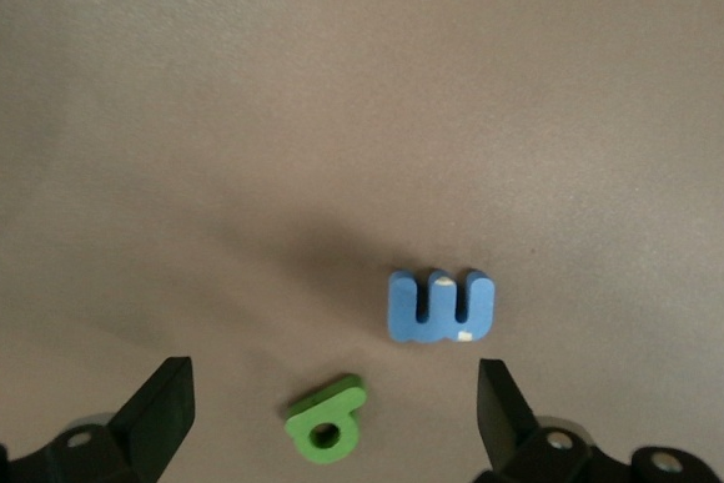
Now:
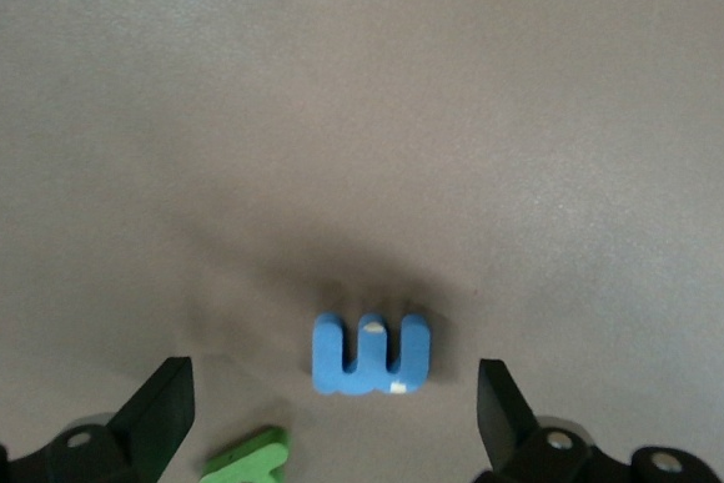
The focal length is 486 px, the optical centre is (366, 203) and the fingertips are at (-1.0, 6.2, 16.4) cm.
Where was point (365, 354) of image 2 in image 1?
[435, 307]
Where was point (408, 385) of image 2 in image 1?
[474, 333]
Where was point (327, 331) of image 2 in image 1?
[401, 287]
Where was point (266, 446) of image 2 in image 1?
[346, 390]
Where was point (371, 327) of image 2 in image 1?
[441, 281]
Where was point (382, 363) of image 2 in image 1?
[452, 314]
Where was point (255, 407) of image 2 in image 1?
[335, 355]
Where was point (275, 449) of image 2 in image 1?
[354, 393]
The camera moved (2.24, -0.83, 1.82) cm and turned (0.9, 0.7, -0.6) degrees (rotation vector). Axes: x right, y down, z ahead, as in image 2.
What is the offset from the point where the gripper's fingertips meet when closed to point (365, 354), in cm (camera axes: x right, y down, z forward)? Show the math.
Match in image 1: (435, 307)
Lens distortion: small
Corrected for the turn = (435, 307) rotated by (-0.9, -0.7, 0.6) degrees = (428, 316)
Parallax in x = 428 - 365 = 63 px
Pixels from centre = 428 - 366 = 62 px
Depth = (focal length * move right - pixels from centre * move ahead) / parallax = (486 * 2.24 - 62 * 1.82) / 63 = (1088.64 - 112.84) / 63 = 975.8 / 63 = 15.5 cm
Right of the camera = (x - centre x) * depth / focal length = (365 - 366) * 15.5 / 486 = 0.0 cm
Down from the camera = (y - centre y) * depth / focal length = (354 - 203) * 15.5 / 486 = 4.8 cm
Offset = (right, down, depth) - fingertips = (0.0, 4.8, 15.5) - (-1.0, 6.2, 16.4) = (1.0, -1.4, -0.9) cm
Would closing now pinch that exact spot? maybe
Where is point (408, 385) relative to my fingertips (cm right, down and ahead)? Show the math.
Match in image 1: (474, 333)
Lens distortion: small
Corrected for the turn = (474, 333) rotated by (-0.9, -0.7, 0.6) degrees = (467, 342)
Parallax in x = 467 - 408 = 59 px
Pixels from centre = 467 - 366 = 101 px
Depth = (focal length * move right - pixels from centre * move ahead) / parallax = (486 * 2.24 - 101 * 1.82) / 59 = (1088.64 - 183.82) / 59 = 904.82 / 59 = 15.3 cm
Right of the camera = (x - centre x) * depth / focal length = (408 - 366) * 15.3 / 486 = 1.3 cm
Down from the camera = (y - centre y) * depth / focal length = (385 - 203) * 15.3 / 486 = 5.7 cm
Offset = (right, down, depth) - fingertips = (1.3, 5.7, 15.3) - (-1.0, 6.2, 16.4) = (2.3, -0.5, -1.1) cm
Would closing now pinch that exact spot? maybe
